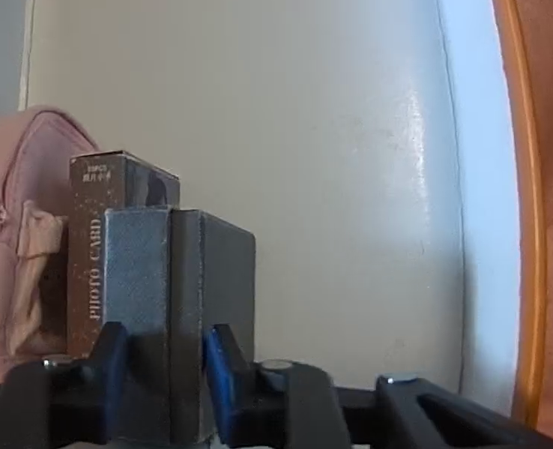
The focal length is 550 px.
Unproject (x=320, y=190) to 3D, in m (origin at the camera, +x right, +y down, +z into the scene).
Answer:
(0.019, -0.014, 0.238)

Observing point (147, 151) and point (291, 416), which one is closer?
point (291, 416)

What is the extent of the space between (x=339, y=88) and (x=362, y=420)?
0.573 feet

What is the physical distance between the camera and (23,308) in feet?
0.57

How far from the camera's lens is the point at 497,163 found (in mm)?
153

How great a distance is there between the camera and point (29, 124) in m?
0.19

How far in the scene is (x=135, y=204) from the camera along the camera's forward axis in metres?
0.18

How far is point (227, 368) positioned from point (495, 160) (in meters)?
0.10

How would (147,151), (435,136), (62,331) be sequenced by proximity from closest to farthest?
(62,331), (435,136), (147,151)

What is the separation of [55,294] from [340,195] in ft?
0.40

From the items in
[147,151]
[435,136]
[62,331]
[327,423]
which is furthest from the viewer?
[147,151]

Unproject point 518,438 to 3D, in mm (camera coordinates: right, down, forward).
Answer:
(37, 31, 74)

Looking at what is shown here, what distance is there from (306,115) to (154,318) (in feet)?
0.44

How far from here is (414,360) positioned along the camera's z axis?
0.22 metres

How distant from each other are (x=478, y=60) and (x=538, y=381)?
105 millimetres

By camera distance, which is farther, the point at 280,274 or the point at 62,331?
the point at 280,274

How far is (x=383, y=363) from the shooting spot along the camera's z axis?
22.4cm

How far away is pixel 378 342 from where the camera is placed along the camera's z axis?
225mm

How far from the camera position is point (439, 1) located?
23.2 centimetres

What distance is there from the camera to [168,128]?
25.3 centimetres

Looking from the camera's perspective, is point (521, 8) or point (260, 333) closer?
point (521, 8)

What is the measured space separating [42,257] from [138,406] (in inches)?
2.98

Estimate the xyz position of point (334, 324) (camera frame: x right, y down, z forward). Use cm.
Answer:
(2.5, 4.1, 23.0)
